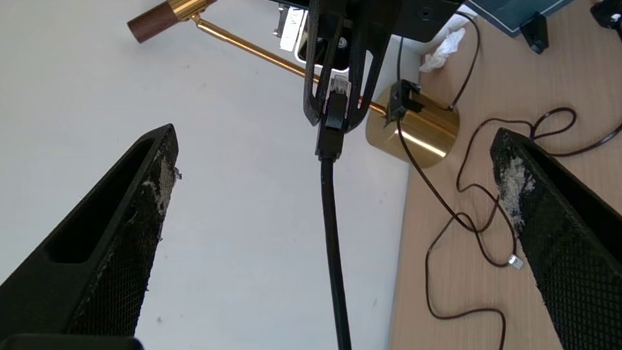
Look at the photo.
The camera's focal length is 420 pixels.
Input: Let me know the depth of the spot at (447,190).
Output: I'd say 25.8 in.
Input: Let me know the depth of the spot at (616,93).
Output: I'd say 18.4 in.
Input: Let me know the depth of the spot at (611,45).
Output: I'd say 19.4 in.
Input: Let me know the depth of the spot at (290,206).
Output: I'd say 24.8 in.
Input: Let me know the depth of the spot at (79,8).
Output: I'd say 22.8 in.
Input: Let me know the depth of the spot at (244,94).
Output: I'd say 26.1 in.
